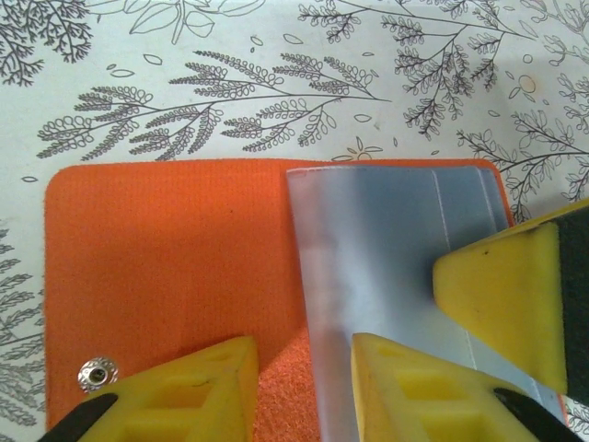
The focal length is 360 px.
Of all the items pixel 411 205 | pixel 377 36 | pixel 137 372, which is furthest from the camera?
pixel 377 36

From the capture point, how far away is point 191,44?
114 mm

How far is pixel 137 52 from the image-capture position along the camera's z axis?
108mm

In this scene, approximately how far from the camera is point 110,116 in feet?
0.333

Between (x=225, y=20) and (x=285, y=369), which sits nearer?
(x=285, y=369)

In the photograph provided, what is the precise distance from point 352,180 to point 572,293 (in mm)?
60

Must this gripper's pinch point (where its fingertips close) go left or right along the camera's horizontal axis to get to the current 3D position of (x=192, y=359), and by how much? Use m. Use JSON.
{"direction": "left", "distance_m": 0.025}

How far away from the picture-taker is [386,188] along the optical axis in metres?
0.110

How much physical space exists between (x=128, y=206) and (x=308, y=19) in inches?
3.61

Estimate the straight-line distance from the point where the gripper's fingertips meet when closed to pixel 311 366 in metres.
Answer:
0.009

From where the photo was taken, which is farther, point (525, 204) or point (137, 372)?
point (525, 204)

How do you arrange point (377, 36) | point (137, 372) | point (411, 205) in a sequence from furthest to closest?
1. point (377, 36)
2. point (411, 205)
3. point (137, 372)

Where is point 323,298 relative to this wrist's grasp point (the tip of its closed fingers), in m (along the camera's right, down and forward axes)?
(0.005, -0.013, 0.006)

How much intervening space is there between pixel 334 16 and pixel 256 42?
3.5cm

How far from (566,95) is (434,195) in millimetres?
103

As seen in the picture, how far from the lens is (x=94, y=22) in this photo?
0.349ft

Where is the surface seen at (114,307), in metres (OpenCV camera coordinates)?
(-0.046, 0.021, 0.090)

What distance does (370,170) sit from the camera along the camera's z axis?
0.111 meters

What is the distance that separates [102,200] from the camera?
3.73 inches

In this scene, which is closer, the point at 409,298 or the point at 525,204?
the point at 409,298

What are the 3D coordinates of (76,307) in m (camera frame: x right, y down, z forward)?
(-0.054, 0.021, 0.088)

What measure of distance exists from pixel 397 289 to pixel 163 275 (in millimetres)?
66

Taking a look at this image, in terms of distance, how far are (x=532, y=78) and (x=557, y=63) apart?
21 millimetres

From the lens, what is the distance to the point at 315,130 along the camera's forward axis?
120 mm

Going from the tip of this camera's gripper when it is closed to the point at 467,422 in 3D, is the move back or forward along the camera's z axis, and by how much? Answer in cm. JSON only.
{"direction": "back", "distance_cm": 3.6}

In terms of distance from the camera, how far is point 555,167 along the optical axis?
14.9 centimetres

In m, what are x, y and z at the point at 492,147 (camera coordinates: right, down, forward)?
(0.078, -0.029, 0.141)
